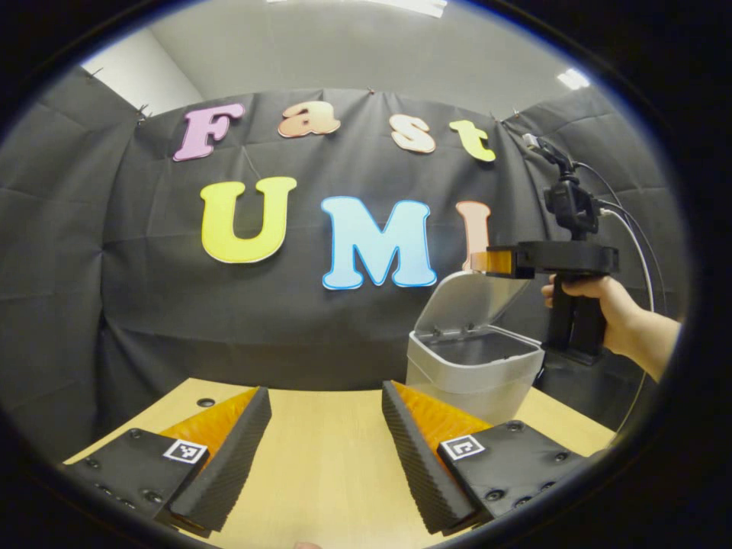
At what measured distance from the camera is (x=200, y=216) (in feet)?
2.26

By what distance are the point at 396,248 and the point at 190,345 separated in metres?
0.81

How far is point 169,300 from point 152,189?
20.54 inches

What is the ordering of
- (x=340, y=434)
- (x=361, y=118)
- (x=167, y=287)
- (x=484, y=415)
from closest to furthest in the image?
(x=484, y=415)
(x=340, y=434)
(x=167, y=287)
(x=361, y=118)

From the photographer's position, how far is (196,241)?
673 millimetres

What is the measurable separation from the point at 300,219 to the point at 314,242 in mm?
101

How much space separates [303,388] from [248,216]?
0.69m

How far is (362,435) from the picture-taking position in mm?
491

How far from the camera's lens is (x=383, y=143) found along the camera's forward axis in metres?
0.85

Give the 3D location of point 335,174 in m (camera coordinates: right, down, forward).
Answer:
(-0.094, -0.405, 0.796)

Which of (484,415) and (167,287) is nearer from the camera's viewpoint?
(484,415)

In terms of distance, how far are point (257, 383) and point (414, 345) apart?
58.1cm

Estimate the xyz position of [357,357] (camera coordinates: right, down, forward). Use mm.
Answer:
(-21, 310, 759)

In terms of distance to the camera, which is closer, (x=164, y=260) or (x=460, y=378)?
(x=460, y=378)

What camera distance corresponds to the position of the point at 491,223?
991mm

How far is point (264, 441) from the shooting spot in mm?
416

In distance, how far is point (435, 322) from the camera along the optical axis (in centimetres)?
50.7

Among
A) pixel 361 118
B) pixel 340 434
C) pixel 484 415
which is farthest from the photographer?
pixel 361 118

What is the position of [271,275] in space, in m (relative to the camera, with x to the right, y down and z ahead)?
(-0.297, 0.003, 0.724)

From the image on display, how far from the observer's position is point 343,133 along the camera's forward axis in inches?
31.92

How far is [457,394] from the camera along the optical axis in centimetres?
31.2

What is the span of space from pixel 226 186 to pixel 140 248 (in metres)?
0.43

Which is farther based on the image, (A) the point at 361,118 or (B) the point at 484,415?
(A) the point at 361,118
